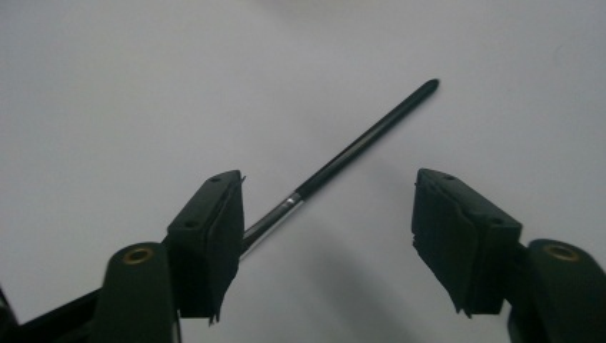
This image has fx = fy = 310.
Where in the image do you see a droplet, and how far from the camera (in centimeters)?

This photo doesn't show any droplet.

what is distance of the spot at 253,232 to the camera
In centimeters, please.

About 15.1 centimetres

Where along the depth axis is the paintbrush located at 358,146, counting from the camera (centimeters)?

About 16.7 centimetres

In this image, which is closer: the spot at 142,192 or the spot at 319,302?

The spot at 319,302

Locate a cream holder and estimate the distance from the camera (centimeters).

I can't tell, because I don't see any cream holder.

